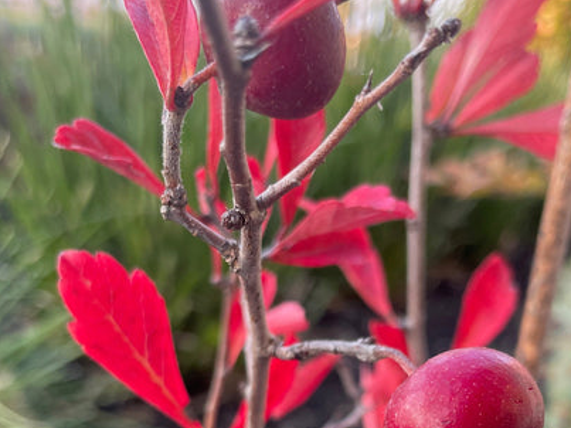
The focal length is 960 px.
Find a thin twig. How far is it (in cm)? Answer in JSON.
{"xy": [359, 111], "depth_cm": 11.2}
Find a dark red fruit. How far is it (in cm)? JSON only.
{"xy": [292, 47], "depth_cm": 10.9}
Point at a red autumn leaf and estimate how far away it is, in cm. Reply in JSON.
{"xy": [126, 332], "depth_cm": 13.3}
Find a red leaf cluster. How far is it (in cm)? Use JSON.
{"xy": [515, 74], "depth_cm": 17.8}
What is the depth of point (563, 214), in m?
0.187
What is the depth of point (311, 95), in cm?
11.3
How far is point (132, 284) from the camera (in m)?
0.132
